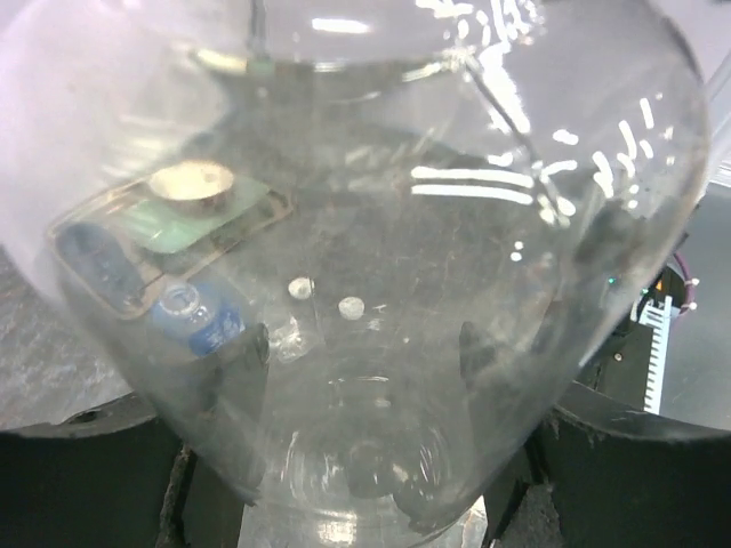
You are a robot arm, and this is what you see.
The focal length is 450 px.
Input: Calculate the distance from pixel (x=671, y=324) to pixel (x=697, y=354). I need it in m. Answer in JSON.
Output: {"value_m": 0.044}
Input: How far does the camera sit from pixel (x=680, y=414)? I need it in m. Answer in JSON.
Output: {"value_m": 0.484}
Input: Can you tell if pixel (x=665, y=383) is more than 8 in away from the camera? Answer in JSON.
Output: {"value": true}
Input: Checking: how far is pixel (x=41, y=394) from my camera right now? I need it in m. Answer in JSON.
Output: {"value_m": 0.484}
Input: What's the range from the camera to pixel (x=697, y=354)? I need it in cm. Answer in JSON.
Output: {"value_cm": 52.8}
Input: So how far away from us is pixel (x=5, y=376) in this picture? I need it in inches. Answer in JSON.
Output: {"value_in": 19.5}
